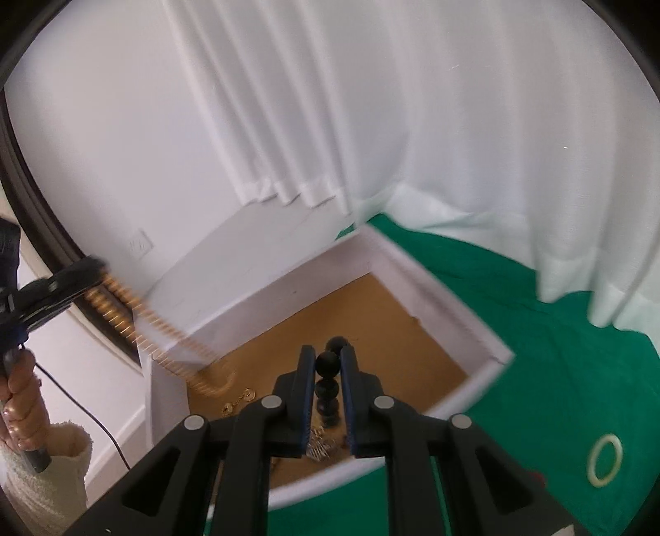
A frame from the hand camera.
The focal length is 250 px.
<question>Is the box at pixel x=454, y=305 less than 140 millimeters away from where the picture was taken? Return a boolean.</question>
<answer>False</answer>
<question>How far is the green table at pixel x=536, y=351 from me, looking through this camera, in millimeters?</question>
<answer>Roughly 276 millimeters.</answer>
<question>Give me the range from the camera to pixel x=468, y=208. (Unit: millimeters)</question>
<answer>Roughly 396 millimeters.</answer>
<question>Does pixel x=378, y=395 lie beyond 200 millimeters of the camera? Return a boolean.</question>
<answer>False</answer>
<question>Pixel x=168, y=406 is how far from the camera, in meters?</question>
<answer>Roughly 0.355 meters.</answer>
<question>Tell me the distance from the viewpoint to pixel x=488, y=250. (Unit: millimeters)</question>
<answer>Roughly 428 millimeters.</answer>
